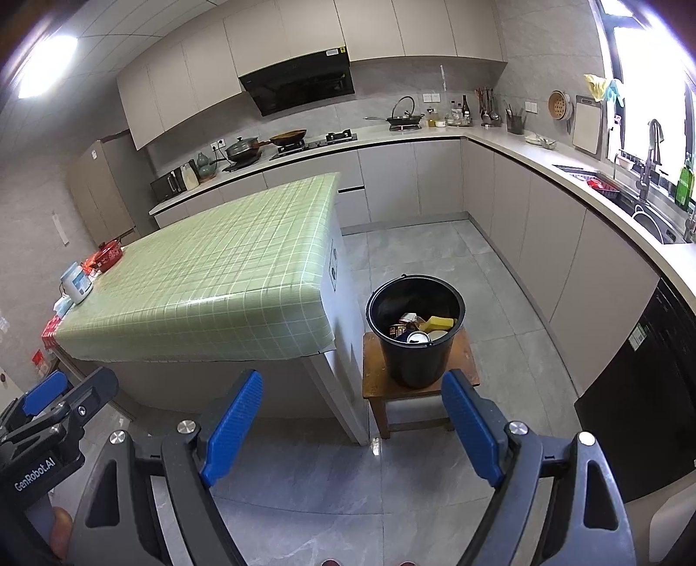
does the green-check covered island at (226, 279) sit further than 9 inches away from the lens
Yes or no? Yes
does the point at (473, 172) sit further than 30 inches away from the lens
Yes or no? Yes
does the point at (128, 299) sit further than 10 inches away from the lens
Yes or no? Yes
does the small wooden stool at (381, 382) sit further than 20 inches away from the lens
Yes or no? Yes
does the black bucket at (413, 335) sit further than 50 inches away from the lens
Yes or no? No
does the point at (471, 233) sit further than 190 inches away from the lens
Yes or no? No
